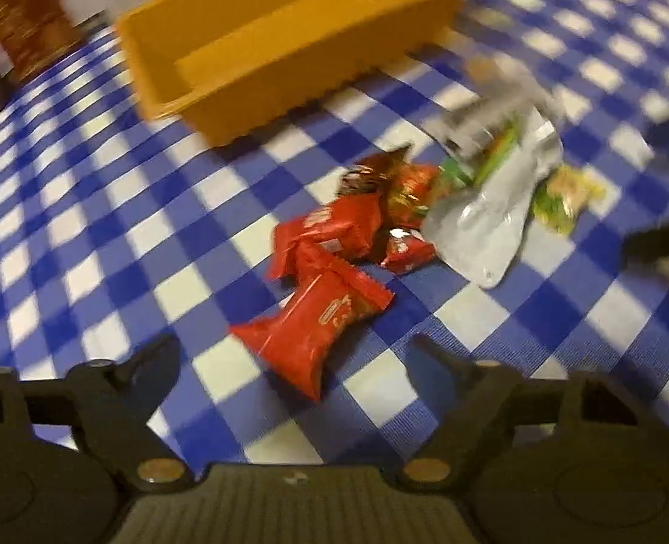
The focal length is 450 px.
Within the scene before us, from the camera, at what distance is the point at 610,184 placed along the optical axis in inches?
9.11

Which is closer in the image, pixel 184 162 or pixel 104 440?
pixel 104 440

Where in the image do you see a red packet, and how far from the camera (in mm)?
(316,325), 195 mm

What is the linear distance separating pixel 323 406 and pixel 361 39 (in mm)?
234

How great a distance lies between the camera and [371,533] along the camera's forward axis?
52mm

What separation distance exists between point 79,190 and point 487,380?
0.330m

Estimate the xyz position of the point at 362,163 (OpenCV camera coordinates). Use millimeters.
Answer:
(15, -58, 240)

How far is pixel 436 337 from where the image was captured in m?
0.210

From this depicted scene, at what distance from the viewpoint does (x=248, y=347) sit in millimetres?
224

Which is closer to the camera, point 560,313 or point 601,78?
point 560,313

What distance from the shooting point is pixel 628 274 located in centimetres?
20.4

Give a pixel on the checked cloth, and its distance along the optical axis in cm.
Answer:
(62, 234), 28.9 cm

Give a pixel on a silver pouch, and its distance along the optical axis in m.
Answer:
(495,209), 0.220 m

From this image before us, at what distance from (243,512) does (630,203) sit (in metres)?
0.260

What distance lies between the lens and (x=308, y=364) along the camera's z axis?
0.629 feet

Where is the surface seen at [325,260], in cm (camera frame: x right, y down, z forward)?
(-0.4, -0.6, 21.7)

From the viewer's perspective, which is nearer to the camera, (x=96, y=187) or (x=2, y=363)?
(x=2, y=363)

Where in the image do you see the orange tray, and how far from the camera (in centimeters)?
(197, 94), 24.3 centimeters

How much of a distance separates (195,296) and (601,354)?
0.214m

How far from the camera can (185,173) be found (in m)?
0.300

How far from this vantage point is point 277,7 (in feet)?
1.304

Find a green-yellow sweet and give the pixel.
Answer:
(565, 198)
